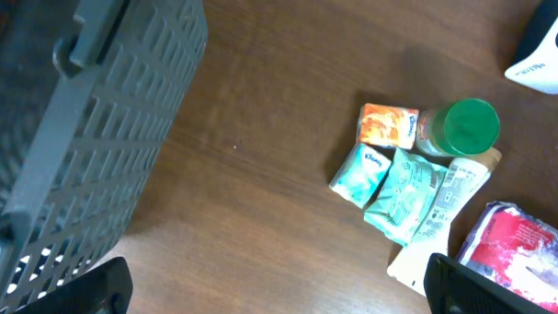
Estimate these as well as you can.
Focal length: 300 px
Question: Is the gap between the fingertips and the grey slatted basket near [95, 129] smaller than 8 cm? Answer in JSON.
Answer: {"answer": false}

